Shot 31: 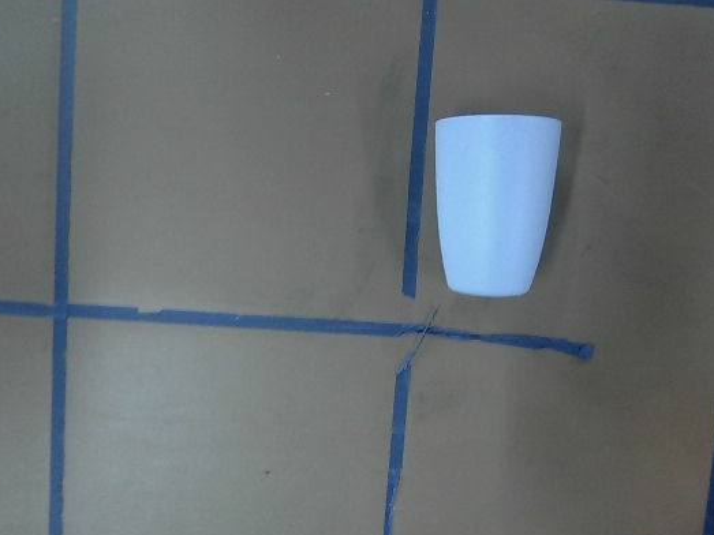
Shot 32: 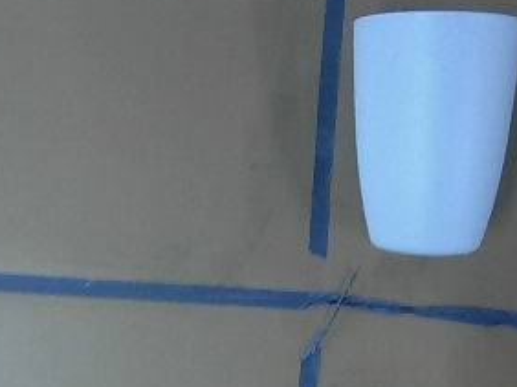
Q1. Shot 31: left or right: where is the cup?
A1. Right.

